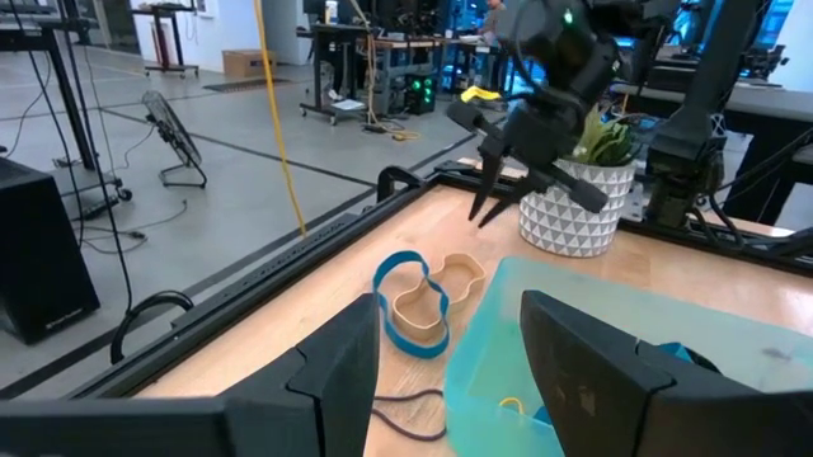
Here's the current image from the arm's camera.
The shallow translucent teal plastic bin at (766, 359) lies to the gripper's right.
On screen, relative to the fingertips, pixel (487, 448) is lower.
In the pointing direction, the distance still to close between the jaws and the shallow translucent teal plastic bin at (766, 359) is 17.9 centimeters.
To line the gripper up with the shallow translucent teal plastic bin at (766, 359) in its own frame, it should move 27.8 centimeters to the right and 15.4 centimeters down.
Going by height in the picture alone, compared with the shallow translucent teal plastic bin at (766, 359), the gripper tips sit higher.
